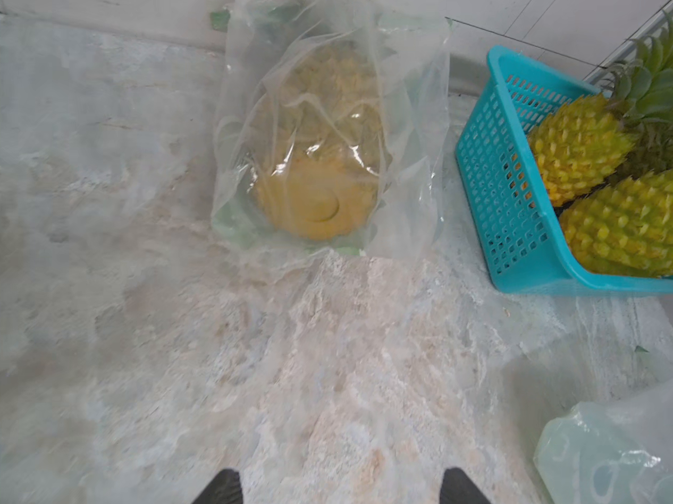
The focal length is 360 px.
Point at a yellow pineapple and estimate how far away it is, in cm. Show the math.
Location: (322, 175)
Edge pixels: (249, 148), (383, 137)
Apparent size = sqrt((383 - 249)^2 + (148 - 137)^2) = 134 px
True size: about 8.3 cm
Distance from the camera = focal length * true size / apparent size = 360 * 8.3 / 134 = 22.3 cm
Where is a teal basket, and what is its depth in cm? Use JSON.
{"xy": [499, 192], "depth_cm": 36.8}
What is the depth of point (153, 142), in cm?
28.5
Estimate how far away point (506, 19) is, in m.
0.450
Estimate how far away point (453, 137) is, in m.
0.460
